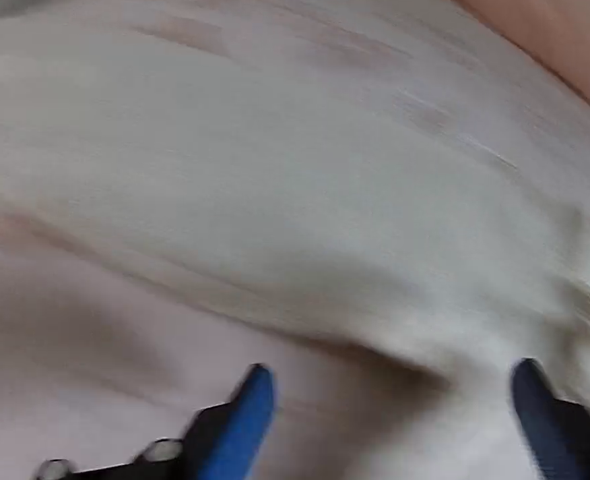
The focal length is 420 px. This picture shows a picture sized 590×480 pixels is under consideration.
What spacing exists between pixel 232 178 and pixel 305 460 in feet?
0.398

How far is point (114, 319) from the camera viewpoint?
0.132 m

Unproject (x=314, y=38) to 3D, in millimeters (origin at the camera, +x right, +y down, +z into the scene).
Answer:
(9, -157, 299)

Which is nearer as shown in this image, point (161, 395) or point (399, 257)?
point (161, 395)

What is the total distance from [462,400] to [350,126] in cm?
16.5

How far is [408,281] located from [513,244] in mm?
91

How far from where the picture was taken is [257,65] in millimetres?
251

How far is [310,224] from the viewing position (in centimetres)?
18.3

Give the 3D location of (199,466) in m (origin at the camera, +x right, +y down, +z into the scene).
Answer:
(-0.021, 0.044, 0.073)

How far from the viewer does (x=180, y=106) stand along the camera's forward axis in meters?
0.205

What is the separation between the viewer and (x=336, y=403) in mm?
136

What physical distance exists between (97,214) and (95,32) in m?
0.154

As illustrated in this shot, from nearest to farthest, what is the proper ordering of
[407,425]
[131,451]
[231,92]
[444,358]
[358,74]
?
[131,451] < [407,425] < [444,358] < [231,92] < [358,74]

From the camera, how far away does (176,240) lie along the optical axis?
0.520 ft

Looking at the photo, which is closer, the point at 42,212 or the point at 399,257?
the point at 42,212

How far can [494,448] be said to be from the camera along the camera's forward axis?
0.129m

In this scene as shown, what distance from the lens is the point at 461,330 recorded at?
172 mm

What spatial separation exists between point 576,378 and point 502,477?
0.280ft

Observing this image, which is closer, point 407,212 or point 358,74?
point 407,212

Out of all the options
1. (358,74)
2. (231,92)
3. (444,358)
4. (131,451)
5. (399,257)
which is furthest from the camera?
(358,74)

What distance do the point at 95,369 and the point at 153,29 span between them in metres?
0.221

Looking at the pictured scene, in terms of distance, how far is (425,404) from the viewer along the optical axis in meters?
0.143

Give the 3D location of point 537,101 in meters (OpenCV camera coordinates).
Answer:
(0.279, -0.171, 0.410)
